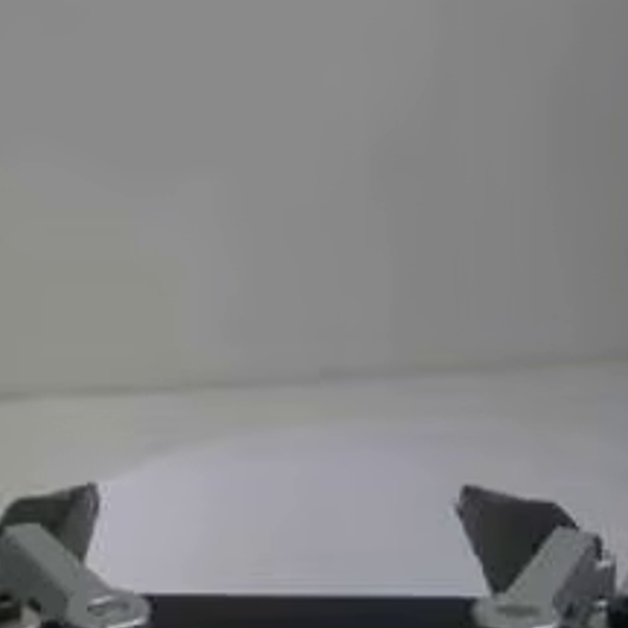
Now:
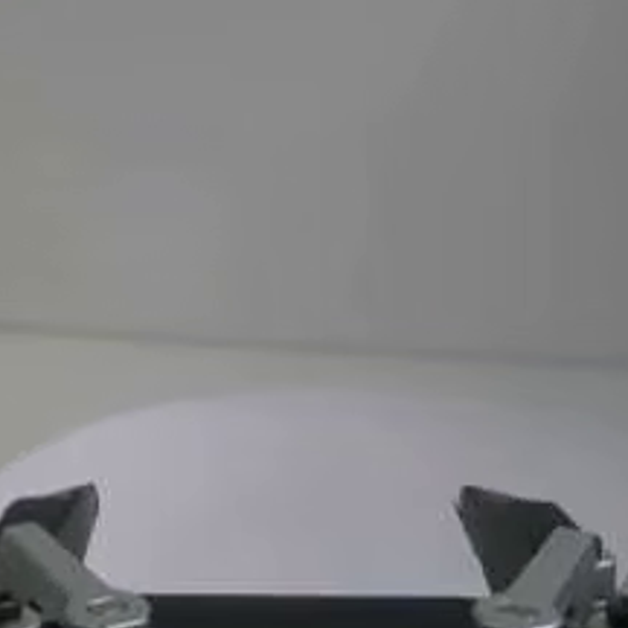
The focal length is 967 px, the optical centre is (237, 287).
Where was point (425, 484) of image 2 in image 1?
[414, 508]
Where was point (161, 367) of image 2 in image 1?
[149, 416]
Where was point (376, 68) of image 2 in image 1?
[328, 92]
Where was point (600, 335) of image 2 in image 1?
[587, 330]
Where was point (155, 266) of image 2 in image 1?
[134, 314]
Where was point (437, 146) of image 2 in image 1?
[399, 162]
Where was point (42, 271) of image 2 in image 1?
[22, 333]
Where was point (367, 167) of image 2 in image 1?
[332, 190]
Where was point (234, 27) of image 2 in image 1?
[182, 69]
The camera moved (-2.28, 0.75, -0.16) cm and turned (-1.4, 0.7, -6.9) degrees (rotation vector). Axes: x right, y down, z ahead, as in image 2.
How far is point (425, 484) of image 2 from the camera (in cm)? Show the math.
Match in image 1: (414, 508)
Lens distortion: small
With the camera's turn undone = (414, 508) rotated by (1.4, -0.7, 6.9) degrees = (375, 502)
Parallax in x = 375 - 425 = -50 px
Pixels from centre = 375 - 237 = 138 px
Depth = (focal length · move right - pixels from centre · move ahead) / parallax = (967 · (-2.28) - 138 · (-0.16)) / (-50) = (-2204.76 - (-22.08)) / (-50) = -2182.68 / (-50) = 43.7 cm
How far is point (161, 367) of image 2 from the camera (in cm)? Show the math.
Match in image 1: (149, 416)
Lens distortion: small
With the camera's turn undone = (149, 416) rotated by (1.4, -0.7, 6.9) degrees = (124, 380)
Parallax in x = 124 - 161 = -37 px
Pixels from centre = 124 - 237 = -113 px
Depth = (focal length · move right - pixels from centre · move ahead) / parallax = (967 · (-2.28) - (-113) · (-0.16)) / (-37) = (-2204.76 - 18.08) / (-37) = -2222.84 / (-37) = 60.1 cm
